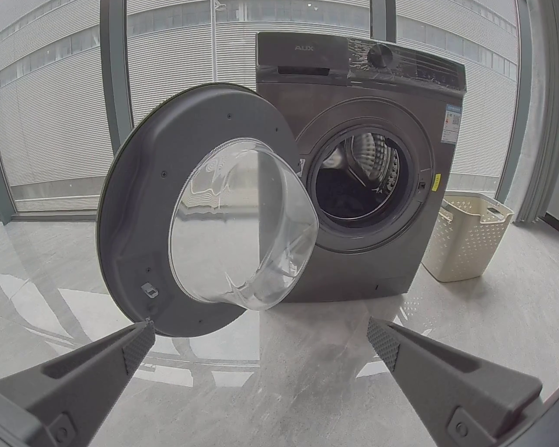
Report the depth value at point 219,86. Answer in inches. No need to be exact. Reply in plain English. The picture puts point 219,86 at a depth of 11 inches.
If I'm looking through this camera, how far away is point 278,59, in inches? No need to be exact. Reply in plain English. The estimated depth of point 278,59 from the camera is 17 inches.
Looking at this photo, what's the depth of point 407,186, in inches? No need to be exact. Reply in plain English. The estimated depth of point 407,186 from the camera is 25 inches.
